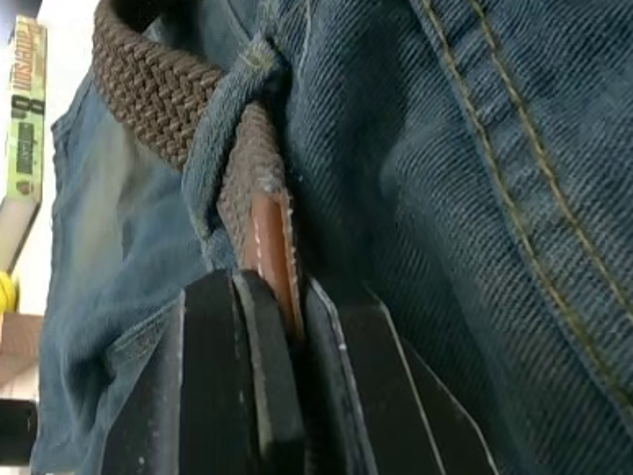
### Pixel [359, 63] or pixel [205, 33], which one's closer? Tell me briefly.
Pixel [359, 63] is closer.

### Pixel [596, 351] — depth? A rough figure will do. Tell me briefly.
Maybe 8 centimetres.

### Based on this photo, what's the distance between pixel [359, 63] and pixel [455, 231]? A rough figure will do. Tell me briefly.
Close to 3 centimetres.

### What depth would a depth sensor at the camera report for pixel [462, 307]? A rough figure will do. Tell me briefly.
I'd say 10 centimetres.

